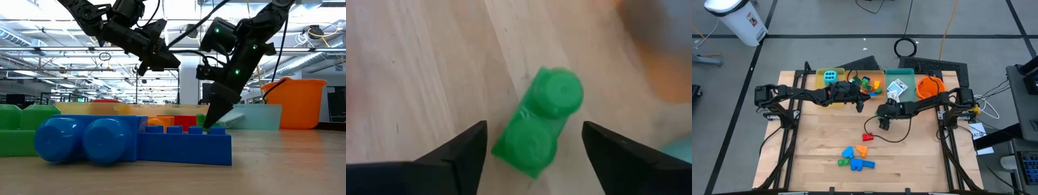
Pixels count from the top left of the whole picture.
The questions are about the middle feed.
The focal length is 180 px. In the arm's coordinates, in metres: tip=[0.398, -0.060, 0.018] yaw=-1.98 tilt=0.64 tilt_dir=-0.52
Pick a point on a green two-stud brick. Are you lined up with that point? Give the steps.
Green two-stud brick: pixel (538, 121)
Spot straight below the gripper: (537, 128)
Error right in the picture ~ -0.002 m
Error up in the picture ~ 0.000 m
Picture right, in the arm's axes = (cos(yaw), sin(yaw)) = (cos(-1.98), sin(-1.98)) = (-0.398, -0.917)
Picture up, in the arm's axes = (-sin(yaw), cos(yaw)) = (0.917, -0.398)
Move = error right * picture right + error up * picture up = -0.002 * (-0.398, -0.917) + 0.000 * (0.917, -0.398) = (0.001, 0.002) m
Target = tip + move = (0.398, -0.060) + (0.001, 0.002) = (0.399, -0.058) m
Distance to move = sqrt(0.001**2 + 0.002**2) = 0.002 m
Lined up (within 0.02 m)? 0.002 < 0.02, so yes
